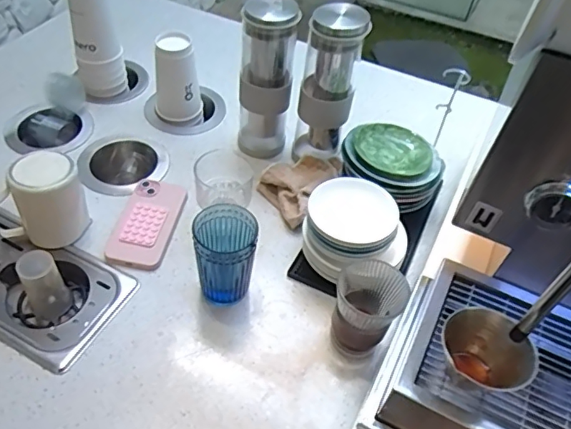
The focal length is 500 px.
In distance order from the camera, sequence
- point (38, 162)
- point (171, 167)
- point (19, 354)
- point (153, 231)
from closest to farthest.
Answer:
point (19, 354)
point (38, 162)
point (153, 231)
point (171, 167)

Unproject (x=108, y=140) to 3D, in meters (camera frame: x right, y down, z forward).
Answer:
(-0.311, -0.128, 0.857)

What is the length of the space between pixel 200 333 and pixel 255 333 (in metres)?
0.071

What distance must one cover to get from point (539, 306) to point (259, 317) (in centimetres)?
35.3

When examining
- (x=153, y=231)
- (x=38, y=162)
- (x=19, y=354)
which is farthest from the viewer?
(x=153, y=231)

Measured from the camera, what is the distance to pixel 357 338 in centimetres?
60.5

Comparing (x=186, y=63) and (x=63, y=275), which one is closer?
(x=63, y=275)

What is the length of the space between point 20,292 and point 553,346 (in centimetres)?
64.1

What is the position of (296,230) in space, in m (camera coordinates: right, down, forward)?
(0.014, 0.026, 0.751)

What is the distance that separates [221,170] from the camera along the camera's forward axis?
72.9 centimetres

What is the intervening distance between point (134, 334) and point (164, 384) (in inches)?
3.22

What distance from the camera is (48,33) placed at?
3.447 feet

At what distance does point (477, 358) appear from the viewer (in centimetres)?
42.6

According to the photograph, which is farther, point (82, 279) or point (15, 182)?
point (82, 279)

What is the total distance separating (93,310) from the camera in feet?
2.063

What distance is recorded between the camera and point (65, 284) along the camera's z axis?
0.665 m

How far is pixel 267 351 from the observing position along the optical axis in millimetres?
621

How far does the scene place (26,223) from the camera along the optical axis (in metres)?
0.684

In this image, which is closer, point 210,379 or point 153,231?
point 210,379

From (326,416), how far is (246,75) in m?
0.507

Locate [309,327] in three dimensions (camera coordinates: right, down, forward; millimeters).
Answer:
(31, 150, 651)

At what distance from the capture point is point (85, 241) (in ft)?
2.307

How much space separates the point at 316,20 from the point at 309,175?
247mm
